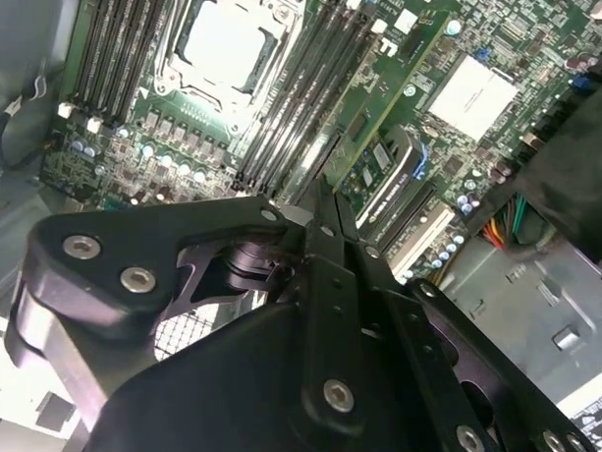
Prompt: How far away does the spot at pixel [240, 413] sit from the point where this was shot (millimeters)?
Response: About 62 mm.

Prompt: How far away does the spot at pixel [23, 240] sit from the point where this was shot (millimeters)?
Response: About 236 mm.

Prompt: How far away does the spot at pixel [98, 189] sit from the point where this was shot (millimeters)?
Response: About 307 mm.

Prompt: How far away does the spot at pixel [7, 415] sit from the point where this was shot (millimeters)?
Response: About 492 mm.

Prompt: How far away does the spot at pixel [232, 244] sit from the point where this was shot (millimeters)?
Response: About 108 mm.

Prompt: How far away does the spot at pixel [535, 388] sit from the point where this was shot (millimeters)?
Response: About 98 mm.

